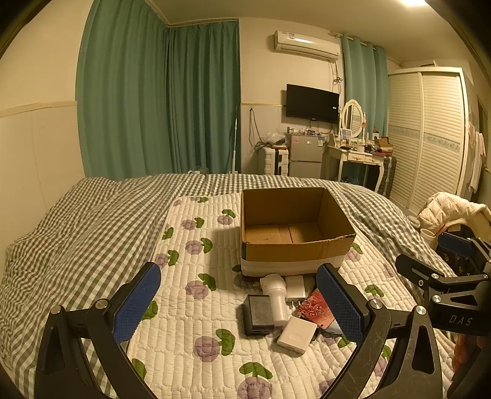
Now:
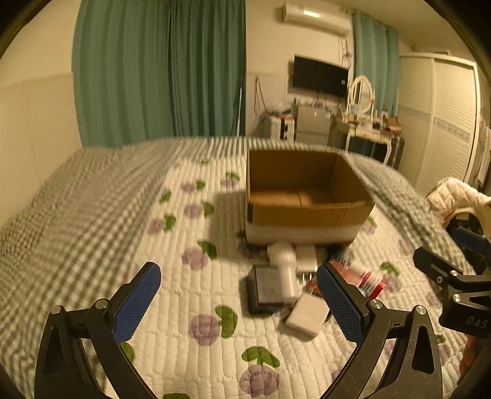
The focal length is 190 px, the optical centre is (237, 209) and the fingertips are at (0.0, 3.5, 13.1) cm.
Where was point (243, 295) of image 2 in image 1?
[240, 321]
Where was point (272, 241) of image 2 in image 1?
[264, 274]
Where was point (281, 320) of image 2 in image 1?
[273, 340]
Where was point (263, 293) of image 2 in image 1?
[257, 318]
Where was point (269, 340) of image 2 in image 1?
[263, 357]
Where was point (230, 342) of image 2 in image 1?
[229, 359]
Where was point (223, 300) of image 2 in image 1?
[223, 325]
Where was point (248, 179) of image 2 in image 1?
[242, 218]
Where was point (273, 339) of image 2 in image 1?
[266, 356]
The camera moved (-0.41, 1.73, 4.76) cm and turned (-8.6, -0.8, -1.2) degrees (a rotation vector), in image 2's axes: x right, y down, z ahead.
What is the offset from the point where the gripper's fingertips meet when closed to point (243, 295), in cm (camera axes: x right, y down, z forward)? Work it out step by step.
In image 1: (240, 321)
Lens distortion: too large to triangulate
Depth by eye ≈ 25.1 cm
Right of the camera ≈ 0.9 cm
Down from the camera ≈ 12.2 cm
Offset = (right, down, depth) − fingertips = (0.9, 12.2, 25.1) − (0.0, 3.5, 13.1) = (0.9, 8.7, 12.0) cm
Between the fingers? no
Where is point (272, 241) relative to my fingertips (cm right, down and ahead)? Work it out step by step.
In image 1: (264, 274)
Lens distortion: small
Without the rotation = (264, 274) rotated by (8.6, 0.8, 1.2) degrees = (265, 244)
Shift in x = 265 − 272 = -7 px, too small to triangulate
Depth by eye ≈ 30.5 cm
Right of the camera ≈ 5.8 cm
Down from the camera ≈ 5.2 cm
Offset = (right, down, depth) − fingertips = (5.8, 5.2, 30.5) − (0.0, 3.5, 13.1) = (5.8, 1.7, 17.4) cm
Between the fingers? no
